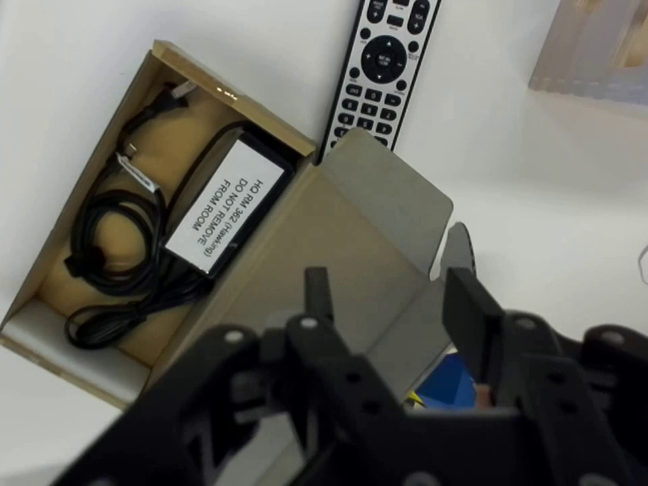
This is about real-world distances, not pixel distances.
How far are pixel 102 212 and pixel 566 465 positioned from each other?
350 millimetres

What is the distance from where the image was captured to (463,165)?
1.233 feet

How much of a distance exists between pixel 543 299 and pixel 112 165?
35.3 cm

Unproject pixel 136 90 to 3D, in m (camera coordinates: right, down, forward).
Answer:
(-0.122, -0.099, 0.317)

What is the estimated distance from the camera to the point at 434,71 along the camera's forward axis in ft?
1.158

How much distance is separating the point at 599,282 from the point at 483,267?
9.7 cm

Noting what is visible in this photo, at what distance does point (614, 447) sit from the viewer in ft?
0.259

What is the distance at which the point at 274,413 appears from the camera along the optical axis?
0.120m

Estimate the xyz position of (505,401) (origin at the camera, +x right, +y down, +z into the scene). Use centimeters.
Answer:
(4.0, 3.5, 11.2)

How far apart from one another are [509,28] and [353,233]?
0.600ft

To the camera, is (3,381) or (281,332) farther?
(3,381)

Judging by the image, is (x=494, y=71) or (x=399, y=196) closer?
(x=399, y=196)

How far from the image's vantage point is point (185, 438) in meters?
0.087

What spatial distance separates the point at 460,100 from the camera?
14.18 inches

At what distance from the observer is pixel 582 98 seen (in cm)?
29.9

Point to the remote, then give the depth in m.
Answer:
[379,75], 0.334 m

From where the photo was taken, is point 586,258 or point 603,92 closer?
point 603,92

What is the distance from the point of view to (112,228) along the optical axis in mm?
368
